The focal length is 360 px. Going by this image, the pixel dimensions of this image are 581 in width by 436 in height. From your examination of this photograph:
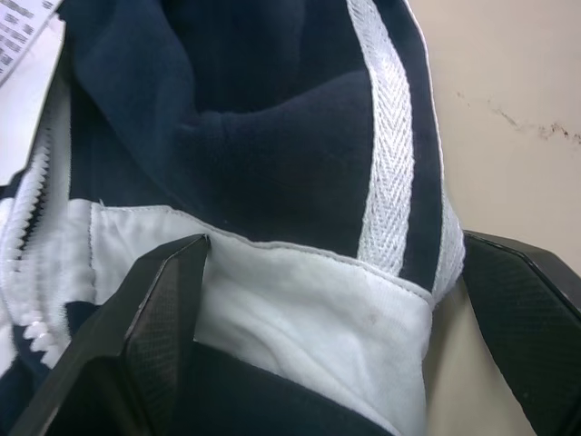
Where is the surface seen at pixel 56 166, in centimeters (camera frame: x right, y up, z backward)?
(-7.5, 1.7, -11.4)

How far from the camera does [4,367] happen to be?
0.264ft

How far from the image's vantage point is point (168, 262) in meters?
0.075

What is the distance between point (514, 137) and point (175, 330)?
11.6 centimetres

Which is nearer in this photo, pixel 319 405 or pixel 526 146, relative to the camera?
pixel 319 405

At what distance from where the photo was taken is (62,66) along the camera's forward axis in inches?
4.79

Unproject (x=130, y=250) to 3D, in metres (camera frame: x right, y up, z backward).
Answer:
(-0.047, -0.009, -0.105)

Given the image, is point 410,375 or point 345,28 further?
point 345,28

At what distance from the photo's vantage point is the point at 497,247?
0.080 m

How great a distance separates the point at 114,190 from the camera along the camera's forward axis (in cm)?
11.2

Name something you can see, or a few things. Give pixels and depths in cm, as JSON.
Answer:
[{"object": "white zipper teeth", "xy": [32, 273], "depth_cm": 9.5}]

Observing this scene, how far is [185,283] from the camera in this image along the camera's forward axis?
3.27 inches

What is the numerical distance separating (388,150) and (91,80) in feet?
0.315

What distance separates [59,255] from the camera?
103 millimetres

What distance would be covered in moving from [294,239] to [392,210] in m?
0.025

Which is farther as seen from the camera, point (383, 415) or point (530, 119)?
point (530, 119)

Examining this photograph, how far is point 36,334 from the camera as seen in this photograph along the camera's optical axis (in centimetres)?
8.4
